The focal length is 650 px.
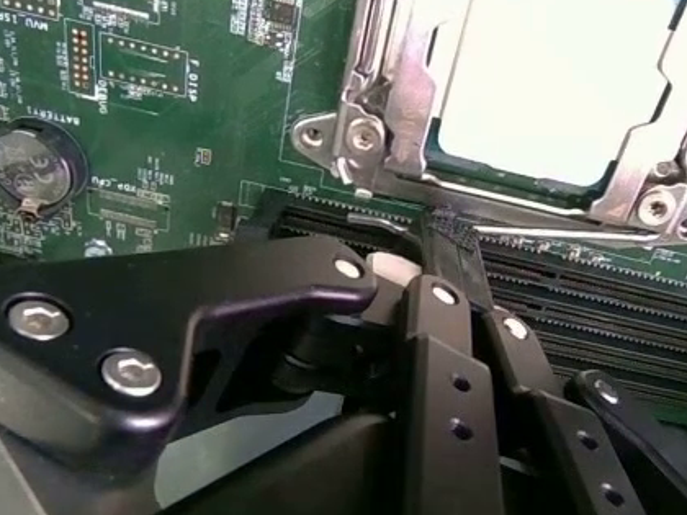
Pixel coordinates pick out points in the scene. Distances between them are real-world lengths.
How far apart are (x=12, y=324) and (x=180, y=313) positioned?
0.02 m

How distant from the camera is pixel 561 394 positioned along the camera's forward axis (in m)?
0.12

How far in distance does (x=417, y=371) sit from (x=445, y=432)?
0.52 inches

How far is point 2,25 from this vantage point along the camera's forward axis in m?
0.15

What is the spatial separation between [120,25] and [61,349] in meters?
0.10

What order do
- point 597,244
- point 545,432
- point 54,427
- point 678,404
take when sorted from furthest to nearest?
point 678,404 → point 597,244 → point 545,432 → point 54,427

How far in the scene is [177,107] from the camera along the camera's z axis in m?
0.16

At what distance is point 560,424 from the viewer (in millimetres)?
96

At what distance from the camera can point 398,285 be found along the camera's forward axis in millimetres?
126

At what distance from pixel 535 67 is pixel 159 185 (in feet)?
0.31

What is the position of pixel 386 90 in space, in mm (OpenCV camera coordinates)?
(10, -37, 144)

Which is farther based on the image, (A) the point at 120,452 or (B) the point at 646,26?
(B) the point at 646,26

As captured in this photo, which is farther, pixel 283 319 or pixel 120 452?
pixel 283 319

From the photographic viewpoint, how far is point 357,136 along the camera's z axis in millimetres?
148

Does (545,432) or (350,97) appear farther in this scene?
(350,97)

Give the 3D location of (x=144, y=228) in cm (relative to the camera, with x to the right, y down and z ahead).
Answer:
(-5.2, -0.8, 17.5)

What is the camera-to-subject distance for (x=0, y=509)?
2.87 inches

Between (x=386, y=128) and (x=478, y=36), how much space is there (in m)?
0.03

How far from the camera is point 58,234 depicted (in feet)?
0.59

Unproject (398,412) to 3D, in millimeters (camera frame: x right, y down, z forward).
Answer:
(8, 22, 92)

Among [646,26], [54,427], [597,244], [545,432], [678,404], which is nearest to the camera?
[54,427]

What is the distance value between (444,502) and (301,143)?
4.07 inches

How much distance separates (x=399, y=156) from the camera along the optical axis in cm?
14.7
